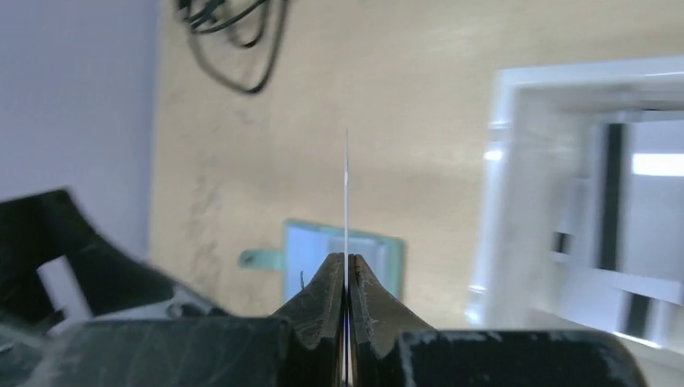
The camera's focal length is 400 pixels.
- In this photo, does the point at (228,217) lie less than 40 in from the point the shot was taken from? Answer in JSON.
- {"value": true}
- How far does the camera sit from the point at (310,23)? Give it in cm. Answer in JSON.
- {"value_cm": 42.1}
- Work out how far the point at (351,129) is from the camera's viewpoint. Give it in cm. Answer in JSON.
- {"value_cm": 38.2}
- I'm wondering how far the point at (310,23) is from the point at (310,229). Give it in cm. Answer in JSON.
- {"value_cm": 21.7}
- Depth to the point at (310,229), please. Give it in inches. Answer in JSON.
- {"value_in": 16.6}
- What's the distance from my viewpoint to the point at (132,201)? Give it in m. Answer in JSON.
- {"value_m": 0.713}
